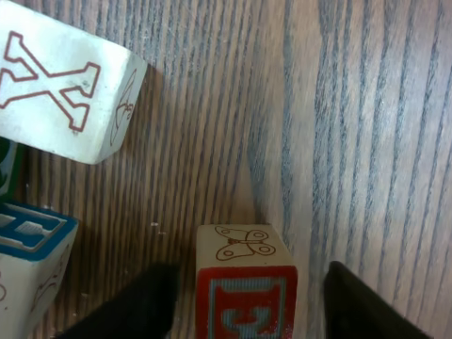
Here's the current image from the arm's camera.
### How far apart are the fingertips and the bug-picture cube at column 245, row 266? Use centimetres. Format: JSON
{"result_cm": 1.1}

